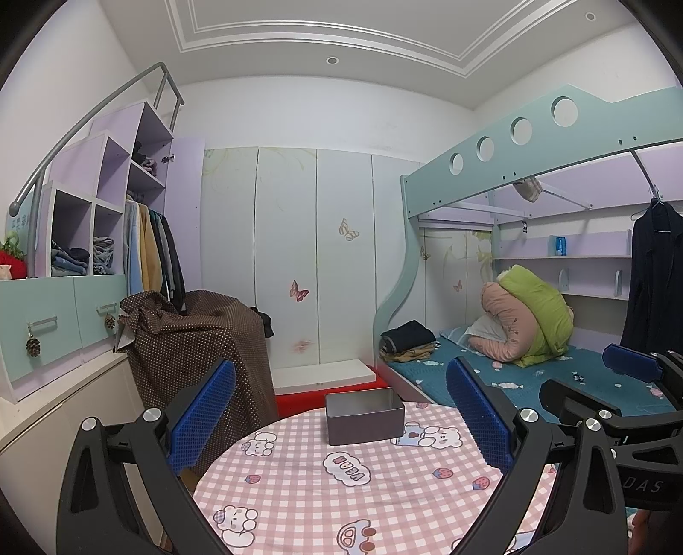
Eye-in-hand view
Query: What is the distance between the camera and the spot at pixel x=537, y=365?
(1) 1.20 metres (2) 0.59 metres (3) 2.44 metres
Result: (1)
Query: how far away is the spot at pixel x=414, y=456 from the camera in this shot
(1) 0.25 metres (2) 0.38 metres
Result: (2)
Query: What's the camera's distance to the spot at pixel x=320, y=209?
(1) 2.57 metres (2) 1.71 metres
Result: (2)
